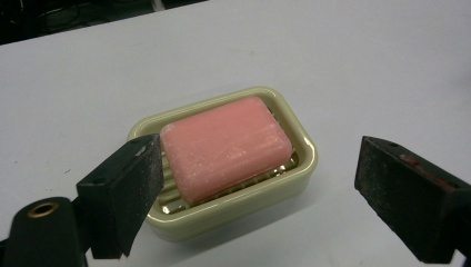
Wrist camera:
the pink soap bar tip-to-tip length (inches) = 3
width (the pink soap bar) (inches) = 2
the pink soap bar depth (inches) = 6
